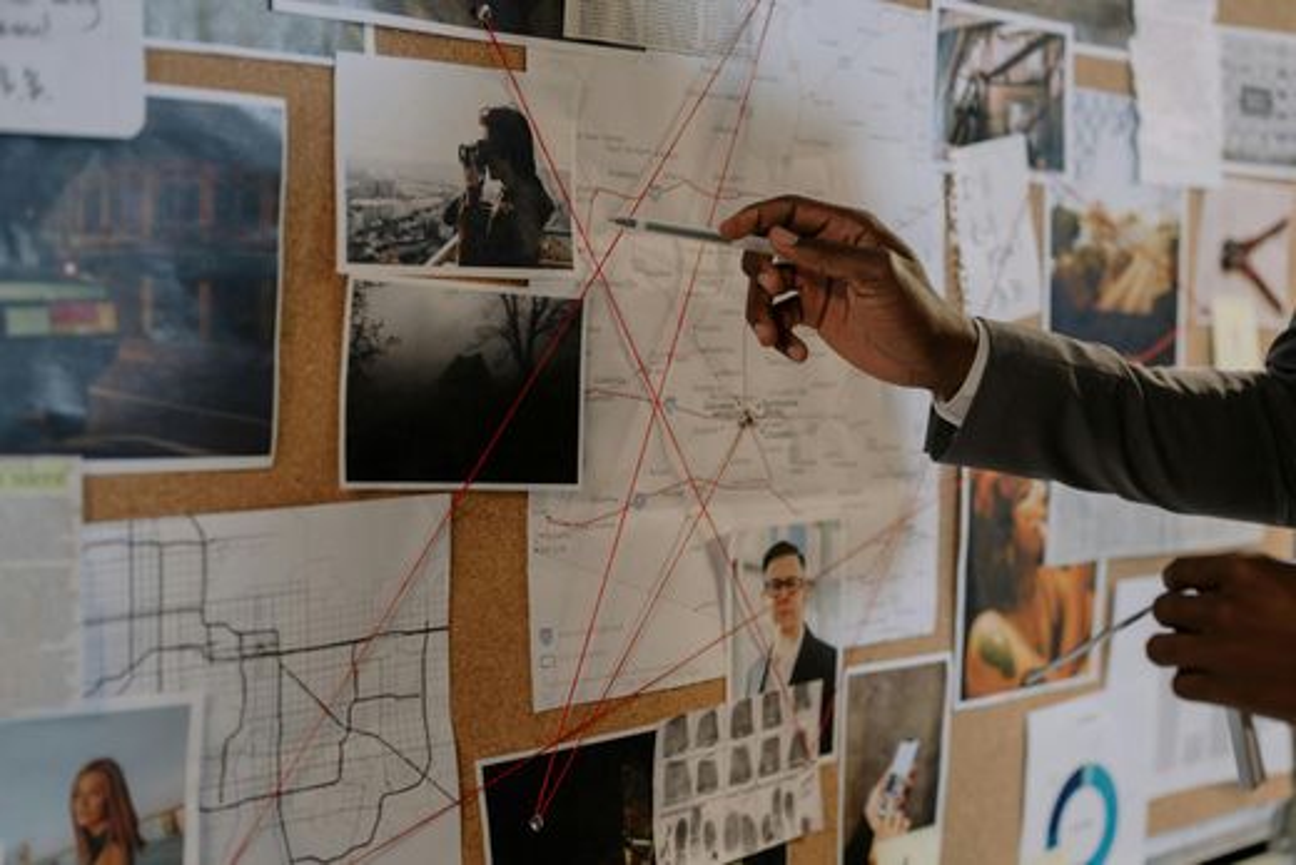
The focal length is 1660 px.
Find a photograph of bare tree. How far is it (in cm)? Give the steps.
Location: (462, 387)
Edges: (345, 380), (579, 395)
Span in the image = sqrt((579 - 345)**2 + (395 - 380)**2) = 234 px
True span ~ 12.5 cm
Depth = focal length * true span / span in the image = 1660 * 12.5 / 234 = 88.7 cm
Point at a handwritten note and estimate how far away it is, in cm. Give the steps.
Location: (995, 230)
Edges: (988, 143), (1005, 317)
Span in the image = sqrt((1005 - 988)**2 + (317 - 143)**2) = 175 px
True span ~ 11.4 cm
Depth = focal length * true span / span in the image = 1660 * 11.4 / 175 = 108.1 cm
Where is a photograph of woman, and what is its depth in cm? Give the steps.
Location: (454, 168)
Edges: (337, 145), (567, 193)
Span in the image = sqrt((567 - 337)**2 + (193 - 145)**2) = 235 px
True span ~ 12.4 cm
Depth = focal length * true span / span in the image = 1660 * 12.4 / 235 = 87.6 cm
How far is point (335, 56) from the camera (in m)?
0.849
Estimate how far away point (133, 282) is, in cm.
81.4
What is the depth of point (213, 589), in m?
0.838
